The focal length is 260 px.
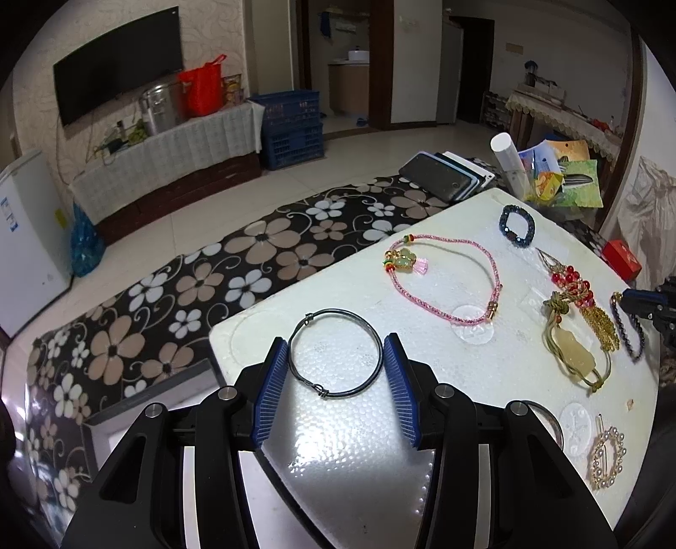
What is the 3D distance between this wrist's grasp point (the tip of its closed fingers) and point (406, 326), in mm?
39

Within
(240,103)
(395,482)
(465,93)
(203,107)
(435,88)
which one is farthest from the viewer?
(465,93)

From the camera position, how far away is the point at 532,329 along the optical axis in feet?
0.421

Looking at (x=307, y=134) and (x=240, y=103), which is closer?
(x=240, y=103)

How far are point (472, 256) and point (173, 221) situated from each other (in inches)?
58.65

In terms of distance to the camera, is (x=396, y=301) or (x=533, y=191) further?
(x=533, y=191)

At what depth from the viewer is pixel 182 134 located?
1.029m

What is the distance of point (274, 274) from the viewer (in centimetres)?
30.2

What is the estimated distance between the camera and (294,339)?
0.133 meters

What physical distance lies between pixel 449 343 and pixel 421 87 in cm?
300.1

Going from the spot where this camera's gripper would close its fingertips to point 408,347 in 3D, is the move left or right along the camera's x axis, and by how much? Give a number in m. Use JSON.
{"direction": "right", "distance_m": 0.037}

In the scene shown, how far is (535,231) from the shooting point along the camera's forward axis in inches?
8.02

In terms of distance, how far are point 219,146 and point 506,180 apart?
4.573 feet

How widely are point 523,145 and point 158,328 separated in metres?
3.079

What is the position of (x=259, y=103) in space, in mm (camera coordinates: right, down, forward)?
(-464, -1038, 1229)

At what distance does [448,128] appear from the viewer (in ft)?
8.842

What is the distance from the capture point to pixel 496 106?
106.53 inches

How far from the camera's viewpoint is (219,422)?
0.199 ft

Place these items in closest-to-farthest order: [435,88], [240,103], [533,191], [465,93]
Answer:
[533,191], [240,103], [435,88], [465,93]

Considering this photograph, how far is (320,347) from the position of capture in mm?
130

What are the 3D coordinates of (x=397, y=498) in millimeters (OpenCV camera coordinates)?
(24, 90, 77)

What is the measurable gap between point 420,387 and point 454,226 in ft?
0.532

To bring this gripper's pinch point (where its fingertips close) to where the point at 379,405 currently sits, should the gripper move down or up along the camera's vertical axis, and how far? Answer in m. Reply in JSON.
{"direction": "down", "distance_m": 0.022}

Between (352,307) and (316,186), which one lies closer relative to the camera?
(352,307)

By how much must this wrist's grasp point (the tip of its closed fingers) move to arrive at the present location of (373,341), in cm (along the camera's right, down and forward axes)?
(1.9, -0.3, 0.1)

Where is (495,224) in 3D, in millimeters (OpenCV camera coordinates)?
(147, -51, 207)

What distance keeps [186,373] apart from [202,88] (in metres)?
1.472
